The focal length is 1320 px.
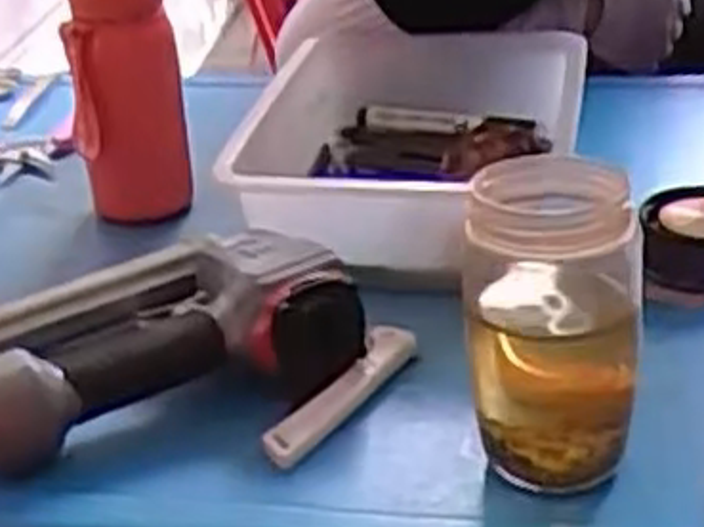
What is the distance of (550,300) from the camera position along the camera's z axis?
1.875 ft

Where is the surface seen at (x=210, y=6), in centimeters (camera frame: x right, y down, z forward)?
(-21.8, -39.7, 202.7)

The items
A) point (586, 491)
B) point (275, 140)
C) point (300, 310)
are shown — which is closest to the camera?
point (586, 491)

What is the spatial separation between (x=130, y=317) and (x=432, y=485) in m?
0.184

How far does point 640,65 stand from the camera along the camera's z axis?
1072mm

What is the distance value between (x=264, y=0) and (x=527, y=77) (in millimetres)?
260

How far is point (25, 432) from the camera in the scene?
625 millimetres

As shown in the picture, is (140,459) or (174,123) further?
(174,123)

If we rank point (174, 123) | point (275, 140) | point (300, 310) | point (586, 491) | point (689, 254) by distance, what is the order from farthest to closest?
point (275, 140), point (174, 123), point (689, 254), point (300, 310), point (586, 491)

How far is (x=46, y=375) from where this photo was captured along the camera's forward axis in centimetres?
62.0

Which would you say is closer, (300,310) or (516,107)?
(300,310)

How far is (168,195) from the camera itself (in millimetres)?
881

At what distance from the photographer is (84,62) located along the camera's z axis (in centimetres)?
78.3

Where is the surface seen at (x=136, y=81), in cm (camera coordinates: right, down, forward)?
(-13.6, -11.5, 82.8)

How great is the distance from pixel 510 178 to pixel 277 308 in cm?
13.3

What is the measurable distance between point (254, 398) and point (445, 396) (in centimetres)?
9.6

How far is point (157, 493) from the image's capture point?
2.008ft

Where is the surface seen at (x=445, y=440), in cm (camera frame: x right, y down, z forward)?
(4.5, 8.4, 63.9)

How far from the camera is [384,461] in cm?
63.5

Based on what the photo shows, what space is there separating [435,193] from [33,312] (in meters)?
0.225

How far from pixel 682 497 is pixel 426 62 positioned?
387 millimetres

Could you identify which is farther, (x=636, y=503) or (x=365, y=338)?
(x=365, y=338)

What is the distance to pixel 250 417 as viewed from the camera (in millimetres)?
644
